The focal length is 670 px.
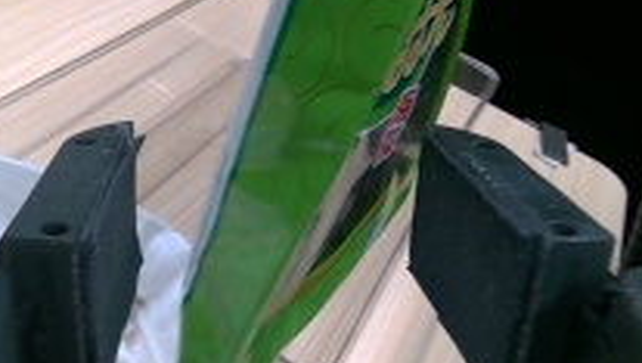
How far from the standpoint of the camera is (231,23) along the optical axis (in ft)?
1.633

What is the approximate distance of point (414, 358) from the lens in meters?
0.327

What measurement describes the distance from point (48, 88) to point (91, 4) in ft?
0.348

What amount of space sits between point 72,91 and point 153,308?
0.735 feet

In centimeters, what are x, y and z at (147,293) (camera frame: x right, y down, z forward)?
(-5.2, 3.3, 19.6)

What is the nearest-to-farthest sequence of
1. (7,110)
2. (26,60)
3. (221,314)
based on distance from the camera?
(221,314)
(7,110)
(26,60)

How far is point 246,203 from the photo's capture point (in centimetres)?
10.4

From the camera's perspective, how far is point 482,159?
102mm

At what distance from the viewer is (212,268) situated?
110 millimetres

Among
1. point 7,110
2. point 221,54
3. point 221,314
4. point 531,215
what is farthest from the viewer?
point 221,54

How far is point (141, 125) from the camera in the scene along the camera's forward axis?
1.237 ft

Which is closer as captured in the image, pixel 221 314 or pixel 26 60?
pixel 221 314

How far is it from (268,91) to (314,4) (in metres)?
0.014

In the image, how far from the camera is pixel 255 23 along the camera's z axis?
1.673 feet

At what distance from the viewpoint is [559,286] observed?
0.273ft

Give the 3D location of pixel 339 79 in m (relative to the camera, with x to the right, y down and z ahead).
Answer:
(0.002, -0.015, 0.099)

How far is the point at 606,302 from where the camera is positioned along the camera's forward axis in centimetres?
8.3

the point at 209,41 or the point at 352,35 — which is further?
the point at 209,41

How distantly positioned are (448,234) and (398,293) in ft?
0.847

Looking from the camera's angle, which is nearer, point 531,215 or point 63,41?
point 531,215

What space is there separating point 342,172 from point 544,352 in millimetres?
38

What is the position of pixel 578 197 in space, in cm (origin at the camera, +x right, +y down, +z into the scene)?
(17.2, 1.0, 48.2)
